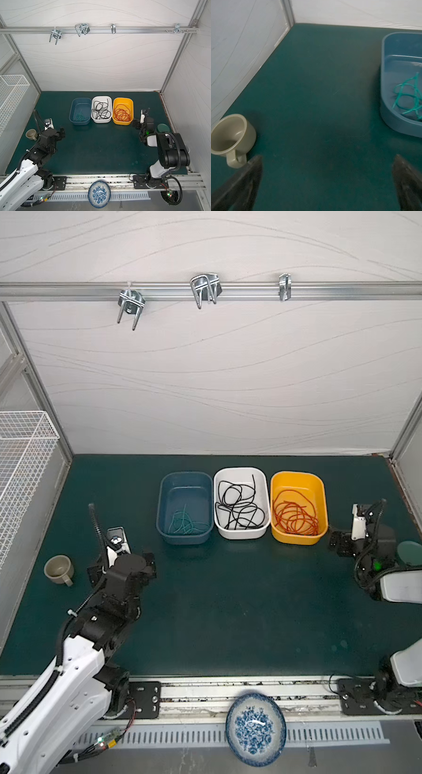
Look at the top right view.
* **the beige mug located at (x=230, y=136) range from camera:** 26.3 cm
* **lateral correction for the beige mug located at (x=230, y=136):** left
